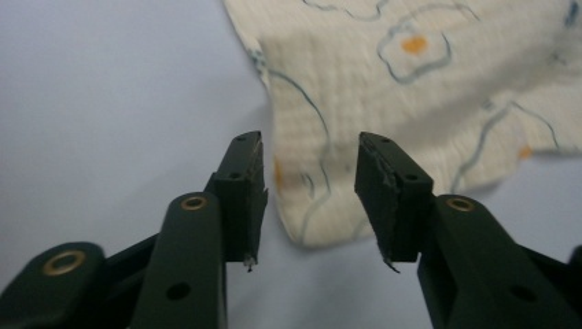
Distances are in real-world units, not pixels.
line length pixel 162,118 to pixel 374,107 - 10.8 centimeters
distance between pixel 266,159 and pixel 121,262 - 8.7 centimeters
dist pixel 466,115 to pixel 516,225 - 6.4 centimeters
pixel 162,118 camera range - 15.0 centimeters
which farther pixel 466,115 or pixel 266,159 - Pixel 466,115
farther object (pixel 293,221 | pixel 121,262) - Pixel 293,221
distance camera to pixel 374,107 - 15.2 centimeters
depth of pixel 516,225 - 13.6 centimeters
